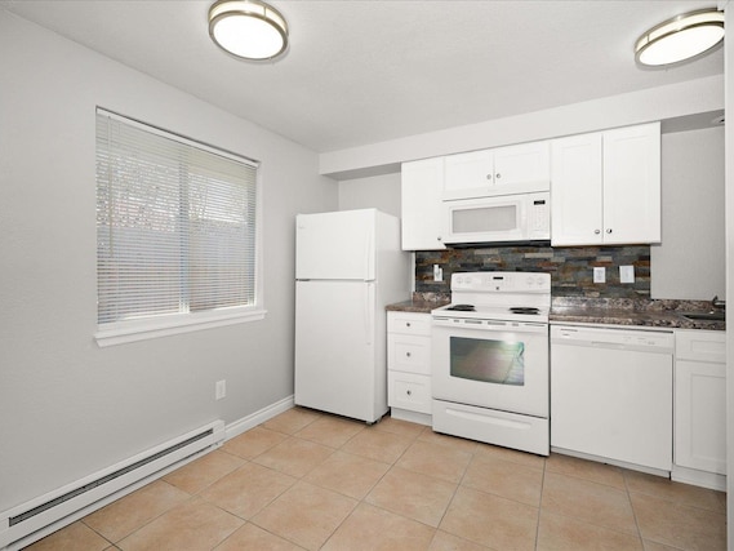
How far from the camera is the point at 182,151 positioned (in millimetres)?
2480

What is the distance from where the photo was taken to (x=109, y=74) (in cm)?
203

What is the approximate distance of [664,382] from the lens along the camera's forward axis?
7.43ft

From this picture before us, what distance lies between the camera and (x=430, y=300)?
3.60 m

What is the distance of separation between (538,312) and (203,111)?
2.85m

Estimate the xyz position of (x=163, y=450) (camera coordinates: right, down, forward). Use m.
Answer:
(-1.27, 1.09, 2.23)

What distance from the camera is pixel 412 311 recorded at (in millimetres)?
3057

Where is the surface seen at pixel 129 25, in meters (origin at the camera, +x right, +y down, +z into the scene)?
(-1.18, -1.24, 1.77)

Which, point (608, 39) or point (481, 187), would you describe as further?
point (481, 187)

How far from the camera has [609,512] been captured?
1.98 metres

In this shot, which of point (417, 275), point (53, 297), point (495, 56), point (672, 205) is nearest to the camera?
point (53, 297)

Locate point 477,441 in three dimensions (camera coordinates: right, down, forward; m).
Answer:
(0.82, 1.23, 2.74)

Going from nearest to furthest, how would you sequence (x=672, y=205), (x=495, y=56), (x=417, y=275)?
(x=495, y=56), (x=672, y=205), (x=417, y=275)

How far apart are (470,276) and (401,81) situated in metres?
1.74

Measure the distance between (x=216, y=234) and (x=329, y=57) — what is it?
4.77 feet

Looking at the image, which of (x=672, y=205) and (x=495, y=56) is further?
(x=672, y=205)

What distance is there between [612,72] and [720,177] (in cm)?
116

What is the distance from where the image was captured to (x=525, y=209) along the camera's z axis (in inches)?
113

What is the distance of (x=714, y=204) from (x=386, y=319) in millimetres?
2494

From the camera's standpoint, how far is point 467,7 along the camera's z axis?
1.71 m

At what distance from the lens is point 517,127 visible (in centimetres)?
290

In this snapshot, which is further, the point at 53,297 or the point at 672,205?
the point at 672,205

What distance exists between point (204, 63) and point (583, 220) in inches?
108
